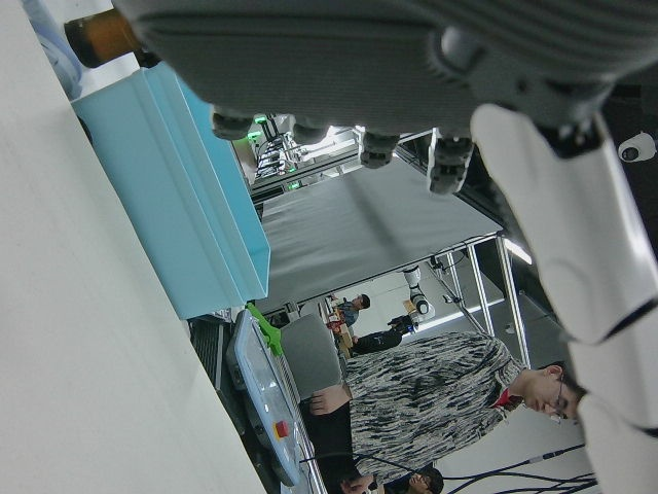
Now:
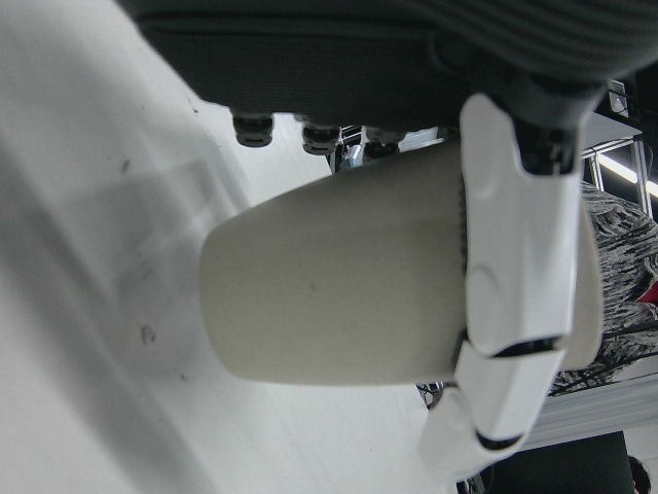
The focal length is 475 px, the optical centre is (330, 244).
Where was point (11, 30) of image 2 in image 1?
out of view
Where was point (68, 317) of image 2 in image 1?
out of view
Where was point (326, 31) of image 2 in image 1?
on the gripper
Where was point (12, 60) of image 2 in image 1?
out of view
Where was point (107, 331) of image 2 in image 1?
out of view
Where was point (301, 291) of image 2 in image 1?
out of view
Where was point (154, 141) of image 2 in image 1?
out of view
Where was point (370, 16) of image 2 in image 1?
on the gripper
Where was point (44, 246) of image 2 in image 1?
out of view
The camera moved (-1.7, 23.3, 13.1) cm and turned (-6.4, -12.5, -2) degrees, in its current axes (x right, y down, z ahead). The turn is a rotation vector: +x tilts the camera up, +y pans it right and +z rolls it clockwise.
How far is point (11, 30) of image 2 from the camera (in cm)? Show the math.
Match in image 1: out of view, so can't triangulate
Depth ≈ 14.6 cm
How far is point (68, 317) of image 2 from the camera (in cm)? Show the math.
Match in image 1: out of view, so can't triangulate
Depth ≈ 13.4 cm
